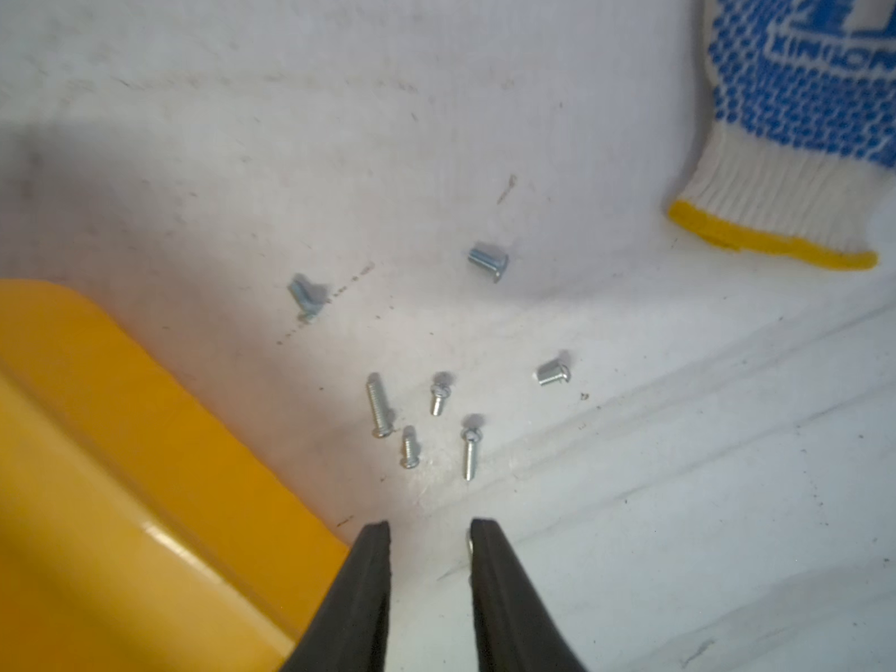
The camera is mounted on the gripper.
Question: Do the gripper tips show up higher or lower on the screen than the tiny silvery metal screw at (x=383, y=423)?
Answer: lower

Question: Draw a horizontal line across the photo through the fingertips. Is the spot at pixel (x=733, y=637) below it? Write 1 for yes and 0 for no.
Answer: 1

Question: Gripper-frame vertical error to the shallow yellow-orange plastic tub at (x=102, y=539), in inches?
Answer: down by 3.3

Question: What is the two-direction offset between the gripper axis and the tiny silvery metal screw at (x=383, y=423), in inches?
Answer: left by 0.8, down by 1.0

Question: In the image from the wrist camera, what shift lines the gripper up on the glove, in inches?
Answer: right by 5.7, up by 4.0

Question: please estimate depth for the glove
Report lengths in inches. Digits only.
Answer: 5.2

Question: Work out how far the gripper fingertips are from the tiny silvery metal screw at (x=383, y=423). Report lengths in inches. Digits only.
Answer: 3.2

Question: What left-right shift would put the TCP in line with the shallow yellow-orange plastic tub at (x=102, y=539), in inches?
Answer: left by 6.4

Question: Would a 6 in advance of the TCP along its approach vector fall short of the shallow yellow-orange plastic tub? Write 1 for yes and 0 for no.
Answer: 0

